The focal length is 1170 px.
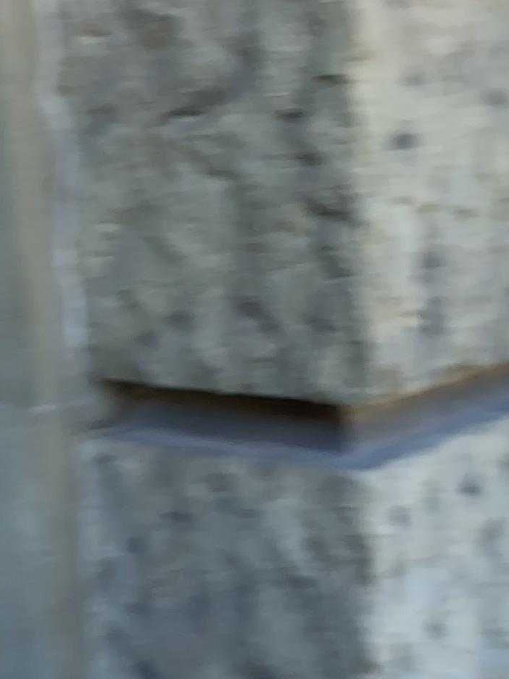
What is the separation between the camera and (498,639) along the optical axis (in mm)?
1275

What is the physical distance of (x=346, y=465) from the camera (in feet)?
3.60

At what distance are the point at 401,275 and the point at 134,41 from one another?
0.36m

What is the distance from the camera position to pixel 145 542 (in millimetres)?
1268

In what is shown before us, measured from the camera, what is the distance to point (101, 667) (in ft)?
4.35

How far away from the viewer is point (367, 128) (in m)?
1.03

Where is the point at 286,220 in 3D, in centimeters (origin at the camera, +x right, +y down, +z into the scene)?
(3, -11, 108)

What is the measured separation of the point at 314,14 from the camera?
102 cm

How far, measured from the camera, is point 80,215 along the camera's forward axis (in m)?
1.25

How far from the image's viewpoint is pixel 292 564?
1.13 m

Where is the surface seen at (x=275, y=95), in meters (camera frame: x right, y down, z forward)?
(0.02, -0.22, 1.07)

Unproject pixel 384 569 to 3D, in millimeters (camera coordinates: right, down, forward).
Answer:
(123, 217, 1096)

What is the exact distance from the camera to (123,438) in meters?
1.29

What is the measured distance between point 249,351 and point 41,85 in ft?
1.21
